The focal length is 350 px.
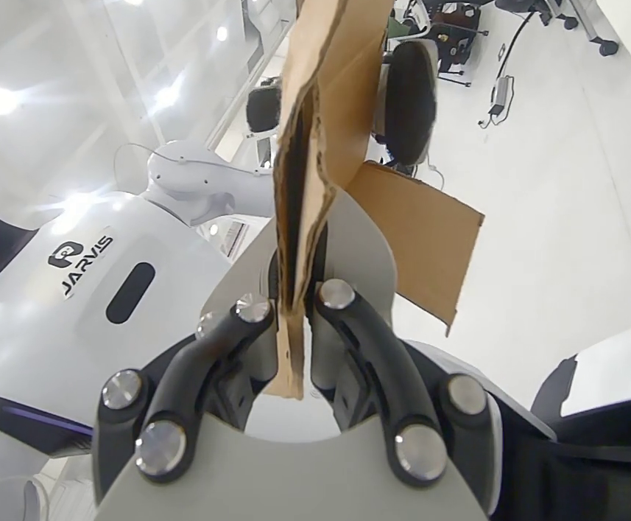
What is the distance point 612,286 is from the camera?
116.3cm

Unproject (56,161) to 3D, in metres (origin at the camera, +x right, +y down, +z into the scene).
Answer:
(-3.080, -1.162, 3.842)

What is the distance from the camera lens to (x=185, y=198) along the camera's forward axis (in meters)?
0.523

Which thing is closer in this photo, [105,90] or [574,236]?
[574,236]

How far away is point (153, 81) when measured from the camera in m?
4.409

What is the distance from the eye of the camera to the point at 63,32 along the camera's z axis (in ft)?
10.642

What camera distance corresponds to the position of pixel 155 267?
387 mm

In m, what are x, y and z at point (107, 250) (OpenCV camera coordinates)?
(-0.214, -0.008, 0.355)

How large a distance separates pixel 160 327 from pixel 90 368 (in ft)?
0.239

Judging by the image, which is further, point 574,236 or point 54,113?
point 54,113

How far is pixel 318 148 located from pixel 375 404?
2.20 inches

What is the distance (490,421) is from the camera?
0.237 feet

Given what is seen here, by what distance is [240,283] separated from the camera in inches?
4.08

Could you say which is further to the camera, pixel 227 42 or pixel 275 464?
pixel 227 42

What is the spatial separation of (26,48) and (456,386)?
4681 mm

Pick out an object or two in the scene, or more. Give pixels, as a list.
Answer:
- carton (342, 60)

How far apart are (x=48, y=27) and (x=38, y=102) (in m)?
0.791

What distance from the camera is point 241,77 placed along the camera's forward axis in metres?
5.845
